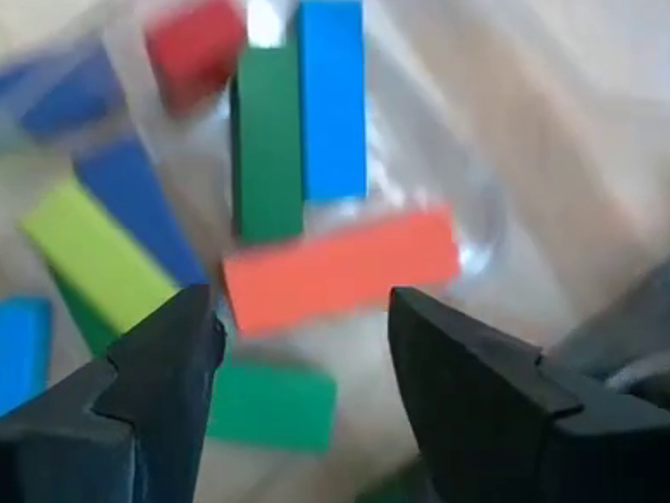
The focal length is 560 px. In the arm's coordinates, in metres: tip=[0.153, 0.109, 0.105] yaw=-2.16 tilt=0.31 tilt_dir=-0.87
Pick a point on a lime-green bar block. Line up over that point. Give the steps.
Lime-green bar block: at (90, 250)
Spot straight below the gripper: (258, 241)
Gap right in the image ≈ -0.059 m
Gap up in the image ≈ 0.000 m
Image right, in the arm's axes = (cos(yaw), sin(yaw)) = (cos(-2.16), sin(-2.16)) = (-0.556, -0.831)
Image up, in the arm's axes = (-sin(yaw), cos(yaw)) = (0.831, -0.556)
Move = gap right · image right + gap up · image up = -0.059 · (-0.556, -0.831) + 0.000 · (0.831, -0.556) = (0.033, 0.049) m
Target = tip + move = (0.153, 0.109) + (0.033, 0.049) = (0.186, 0.158) m
Distance to move = √(0.033² + 0.049²) = 0.059 m
Lined up to begin with (within 0.02 m)? 0.059 ≥ 0.02, so no
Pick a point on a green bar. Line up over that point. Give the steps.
Green bar: at (266, 81)
Spot straight below the gripper: (258, 241)
Gap right in the image ≈ 0.002 m
Gap up in the image ≈ 0.060 m
Image right, in the arm's axes = (cos(yaw), sin(yaw)) = (cos(-2.16), sin(-2.16)) = (-0.556, -0.831)
Image up, in the arm's axes = (-sin(yaw), cos(yaw)) = (0.831, -0.556)
Move = gap right · image right + gap up · image up = 0.002 · (-0.556, -0.831) + 0.060 · (0.831, -0.556) = (0.049, -0.035) m
Target = tip + move = (0.153, 0.109) + (0.049, -0.035) = (0.202, 0.074) m
Distance to move = √(0.049² + (-0.035)²) = 0.060 m
Lined up to begin with (within 0.02 m)? 0.060 ≥ 0.02, so no
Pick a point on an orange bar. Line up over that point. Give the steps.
Orange bar: at (300, 283)
Spot straight below the gripper: (258, 241)
Gap right in the image ≈ 0.016 m
Gap up in the image ≈ -0.016 m
Image right, in the arm's axes = (cos(yaw), sin(yaw)) = (cos(-2.16), sin(-2.16)) = (-0.556, -0.831)
Image up, in the arm's axes = (-sin(yaw), cos(yaw)) = (0.831, -0.556)
Move = gap right · image right + gap up · image up = 0.016 · (-0.556, -0.831) + (-0.016) · (0.831, -0.556) = (-0.022, -0.004) m
Target = tip + move = (0.153, 0.109) + (-0.022, -0.004) = (0.131, 0.105) m
Distance to move = √((-0.022)² + (-0.004)²) = 0.022 m
Lined up to begin with (within 0.02 m)? 0.022 ≥ 0.02, so no
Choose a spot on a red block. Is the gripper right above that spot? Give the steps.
Red block: at (197, 37)
Spot straight below the gripper: (258, 241)
Gap right in the image ≈ -0.022 m
Gap up in the image ≈ 0.062 m
Image right, in the arm's axes = (cos(yaw), sin(yaw)) = (cos(-2.16), sin(-2.16)) = (-0.556, -0.831)
Image up, in the arm's axes = (-sin(yaw), cos(yaw)) = (0.831, -0.556)
Move = gap right · image right + gap up · image up = -0.022 · (-0.556, -0.831) + 0.062 · (0.831, -0.556) = (0.064, -0.016) m
Target = tip + move = (0.153, 0.109) + (0.064, -0.016) = (0.217, 0.093) m
Distance to move = √(0.064² + (-0.016)²) = 0.066 m
Lined up (within 0.02 m)? 0.066 ≥ 0.02, so no
